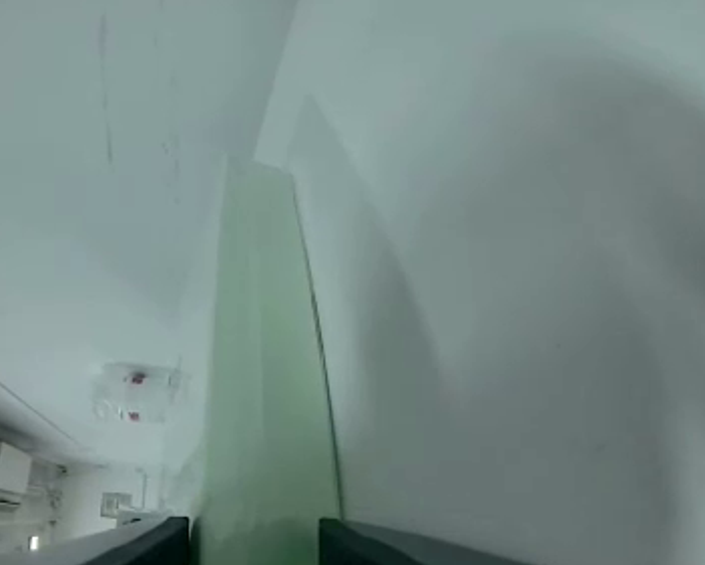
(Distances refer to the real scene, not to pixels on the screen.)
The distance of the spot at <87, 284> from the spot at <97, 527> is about 515 cm.
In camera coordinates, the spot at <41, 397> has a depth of 116 cm.
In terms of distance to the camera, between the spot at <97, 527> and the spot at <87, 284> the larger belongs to the spot at <97, 527>.
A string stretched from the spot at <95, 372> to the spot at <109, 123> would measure 132 cm.
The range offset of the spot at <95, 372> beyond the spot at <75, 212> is 55 cm.
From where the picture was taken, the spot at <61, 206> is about 54 cm away.
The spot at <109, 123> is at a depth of 48 cm.
